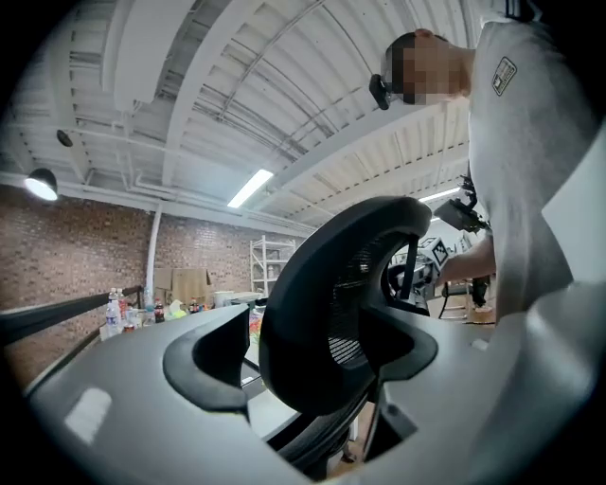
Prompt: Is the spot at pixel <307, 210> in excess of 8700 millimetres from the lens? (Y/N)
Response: N

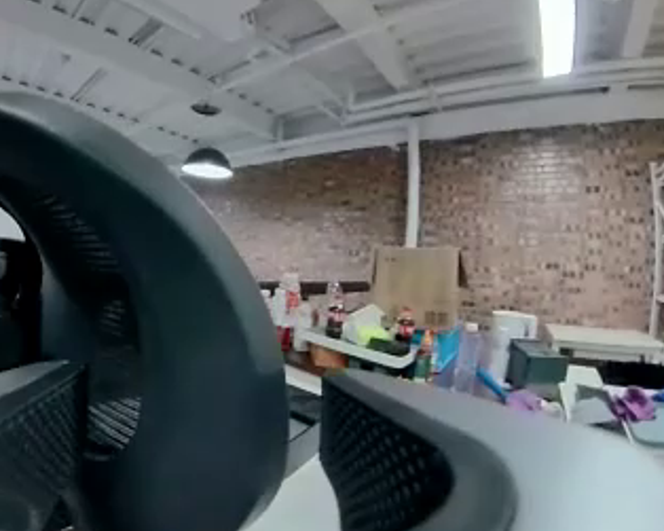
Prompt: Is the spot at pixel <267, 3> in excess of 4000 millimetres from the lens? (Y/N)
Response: N

